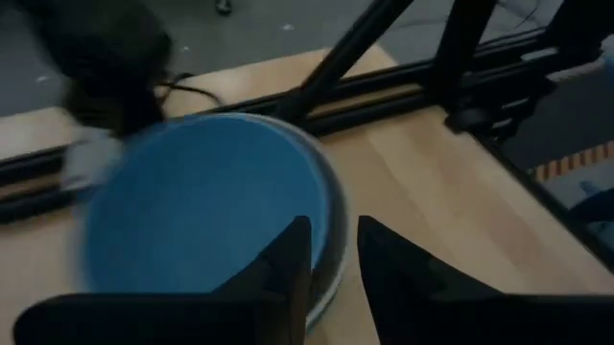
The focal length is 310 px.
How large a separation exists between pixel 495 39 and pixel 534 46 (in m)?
0.06

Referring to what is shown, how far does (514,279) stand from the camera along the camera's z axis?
26.4 cm

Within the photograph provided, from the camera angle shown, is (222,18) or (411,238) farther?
(222,18)

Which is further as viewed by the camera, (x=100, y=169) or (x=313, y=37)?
(x=313, y=37)

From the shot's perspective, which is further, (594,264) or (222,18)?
(222,18)

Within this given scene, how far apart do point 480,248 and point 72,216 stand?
1.321 feet

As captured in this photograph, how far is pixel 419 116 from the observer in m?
0.40

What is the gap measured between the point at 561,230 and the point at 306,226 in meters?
0.31

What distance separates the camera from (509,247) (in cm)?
28.3

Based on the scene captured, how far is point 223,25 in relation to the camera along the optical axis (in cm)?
198.9

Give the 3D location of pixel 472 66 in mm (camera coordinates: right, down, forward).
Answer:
(232, -155, 439)

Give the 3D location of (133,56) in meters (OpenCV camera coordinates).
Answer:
(-0.133, -0.090, 0.232)

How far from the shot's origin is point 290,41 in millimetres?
1855

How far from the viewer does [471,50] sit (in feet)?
1.13

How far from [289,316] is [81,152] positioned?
14.97 inches

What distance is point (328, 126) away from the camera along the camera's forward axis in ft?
1.23

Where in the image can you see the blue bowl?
(197,205)

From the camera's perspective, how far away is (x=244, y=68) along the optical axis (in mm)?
464
